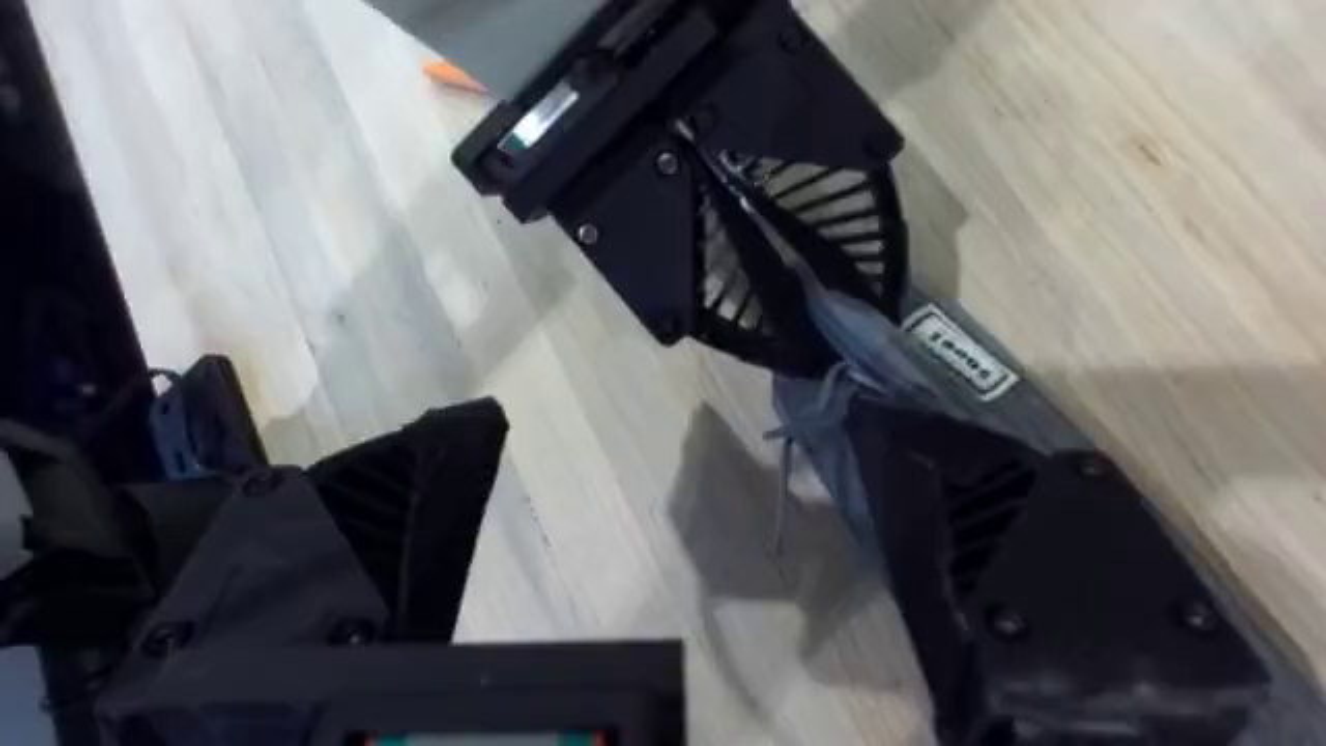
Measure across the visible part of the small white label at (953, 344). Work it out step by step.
True span: about 3.7 cm
Opposite edges: (917, 311), (1005, 393)
Span in the image = sqrt((1005 - 917)^2 + (393 - 311)^2) = 120 px
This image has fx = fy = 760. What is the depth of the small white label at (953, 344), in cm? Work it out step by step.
Depth = focal length * true span / span in the image = 760 * 3.7 / 120 = 23.4 cm
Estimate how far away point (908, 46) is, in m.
0.292
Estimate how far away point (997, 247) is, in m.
0.275
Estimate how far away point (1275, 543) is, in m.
0.236
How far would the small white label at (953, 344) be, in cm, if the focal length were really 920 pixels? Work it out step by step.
Depth = focal length * true span / span in the image = 920 * 3.7 / 120 = 28.4 cm
